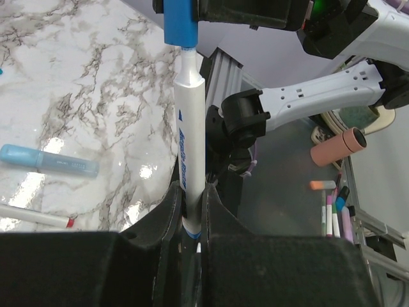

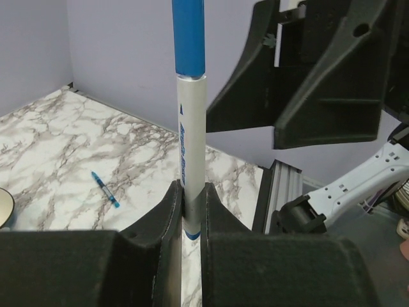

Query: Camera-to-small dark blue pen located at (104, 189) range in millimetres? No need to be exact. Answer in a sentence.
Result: I'd estimate 562 mm.
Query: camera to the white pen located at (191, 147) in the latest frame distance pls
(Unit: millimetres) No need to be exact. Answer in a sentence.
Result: It's 111 mm away.
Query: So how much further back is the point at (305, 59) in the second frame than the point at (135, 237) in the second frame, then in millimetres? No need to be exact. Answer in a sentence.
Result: That's about 114 mm.
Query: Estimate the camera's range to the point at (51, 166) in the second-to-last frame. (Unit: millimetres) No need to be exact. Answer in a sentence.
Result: It's 340 mm away.
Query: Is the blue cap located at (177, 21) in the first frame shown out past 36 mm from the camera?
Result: yep
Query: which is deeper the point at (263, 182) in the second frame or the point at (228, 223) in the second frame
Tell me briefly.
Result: Looks like the point at (263, 182) in the second frame.
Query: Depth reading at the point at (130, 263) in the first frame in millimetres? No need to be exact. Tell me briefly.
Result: Approximately 39 mm.
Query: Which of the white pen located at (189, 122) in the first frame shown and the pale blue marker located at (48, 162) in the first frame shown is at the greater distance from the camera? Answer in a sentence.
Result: The pale blue marker is the more distant one.
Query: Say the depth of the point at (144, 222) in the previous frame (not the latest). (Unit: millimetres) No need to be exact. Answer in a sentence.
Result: The camera is 86 mm from the point at (144, 222) in the previous frame (not the latest).
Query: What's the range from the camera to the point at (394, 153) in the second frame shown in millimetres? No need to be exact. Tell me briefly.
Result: Looks like 437 mm.
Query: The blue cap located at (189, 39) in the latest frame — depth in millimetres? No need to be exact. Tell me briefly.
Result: Roughly 89 mm.
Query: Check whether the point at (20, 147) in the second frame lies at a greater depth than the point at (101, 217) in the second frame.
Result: yep
